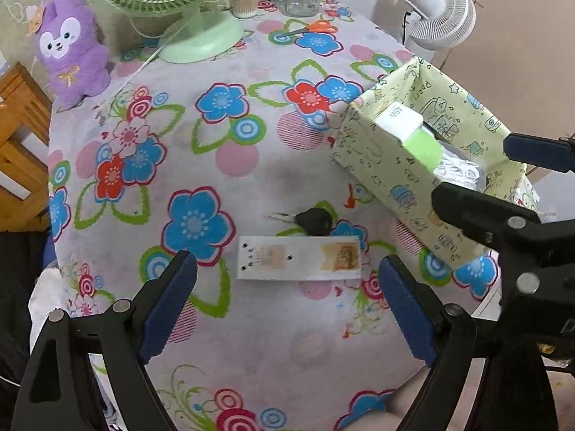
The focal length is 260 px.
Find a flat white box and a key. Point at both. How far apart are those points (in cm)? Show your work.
Flat white box: at (299, 258), depth ≈ 23.8 cm
Key: at (314, 218), depth ≈ 27.3 cm
Difference in the image plane ≈ 3.9 cm
Depth difference = 27.3 - 23.8 = 3.5 cm
Straight-line distance = √(difference in the image plane² + depth difference²) = √(3.9² + 3.5²) = 5.2 cm
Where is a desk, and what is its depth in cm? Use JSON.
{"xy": [241, 185], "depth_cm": 29.3}
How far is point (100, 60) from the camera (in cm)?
32.9
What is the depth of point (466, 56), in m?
0.969
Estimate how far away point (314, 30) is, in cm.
43.7
